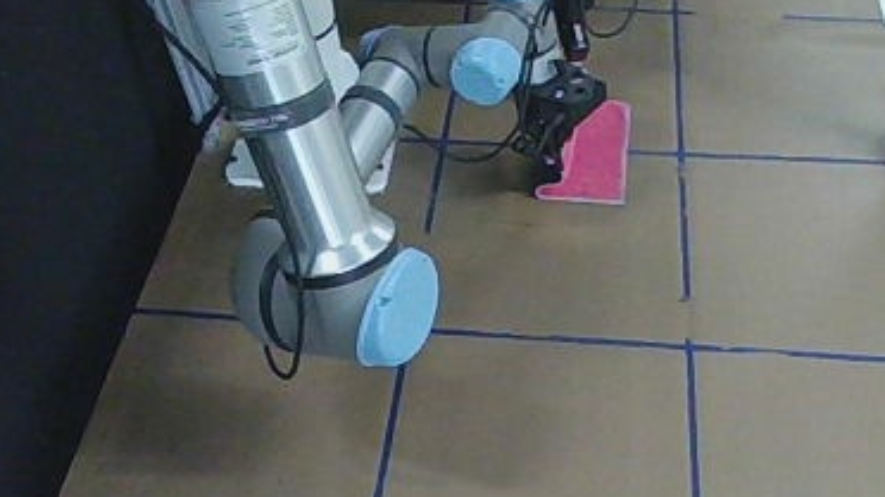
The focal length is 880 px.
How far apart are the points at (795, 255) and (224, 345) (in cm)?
85.2
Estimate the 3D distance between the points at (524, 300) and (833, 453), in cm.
47.3
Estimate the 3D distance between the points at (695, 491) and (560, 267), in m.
0.405
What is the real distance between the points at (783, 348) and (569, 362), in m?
0.304
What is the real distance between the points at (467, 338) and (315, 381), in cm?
21.8
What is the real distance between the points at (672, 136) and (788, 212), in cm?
24.4
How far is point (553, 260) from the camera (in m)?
1.331
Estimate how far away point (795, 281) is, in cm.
130.4
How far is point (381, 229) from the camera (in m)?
0.822
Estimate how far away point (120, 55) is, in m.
1.340
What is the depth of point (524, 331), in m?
1.248
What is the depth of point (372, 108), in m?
1.038
